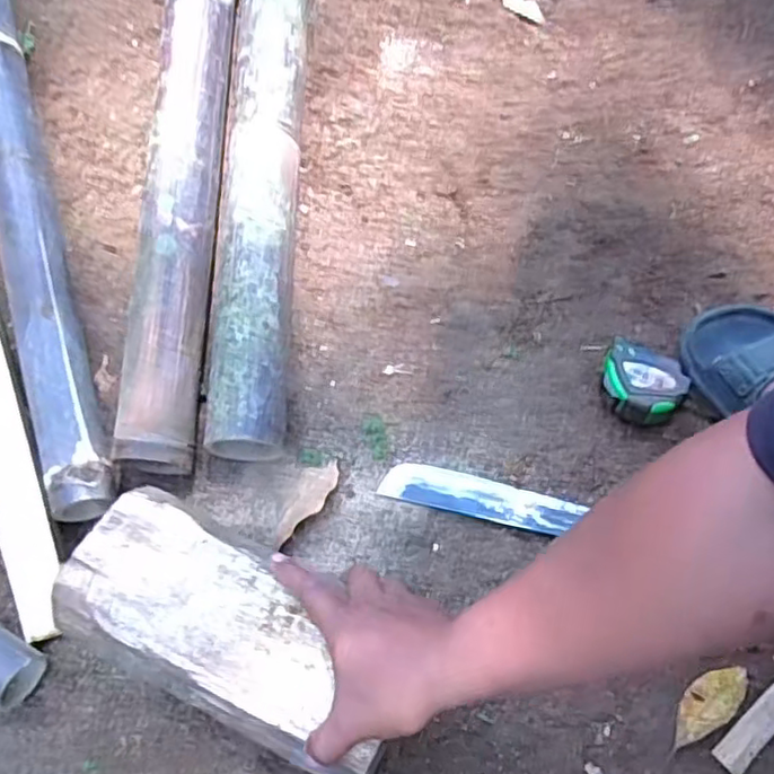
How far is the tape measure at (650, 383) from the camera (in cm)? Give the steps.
Opposite edges: (602, 365), (686, 400)
Physical span ≈ 8.6 cm
Span in the image = √((686 − 602)² + (400 − 365)²) = 91 px
Focal length ≈ 730 px
Distance from the camera = focal length × physical span / span in the image = 730 × 8.6 / 91 = 69.0 cm
